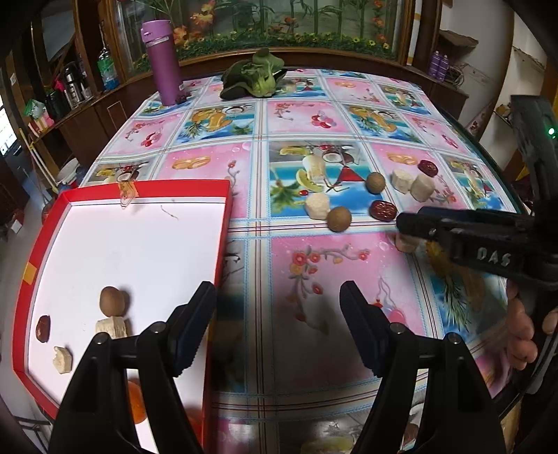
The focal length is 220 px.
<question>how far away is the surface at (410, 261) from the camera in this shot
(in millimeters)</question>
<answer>166 mm.</answer>
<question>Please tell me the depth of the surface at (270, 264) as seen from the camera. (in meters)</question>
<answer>0.169 m.</answer>
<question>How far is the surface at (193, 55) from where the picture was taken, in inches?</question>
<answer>33.0 in.</answer>
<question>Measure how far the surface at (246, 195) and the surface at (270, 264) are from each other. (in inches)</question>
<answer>3.2 in.</answer>
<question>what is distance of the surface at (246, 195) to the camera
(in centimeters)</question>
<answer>21.3 cm.</answer>
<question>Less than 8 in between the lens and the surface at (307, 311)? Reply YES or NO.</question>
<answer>YES.</answer>
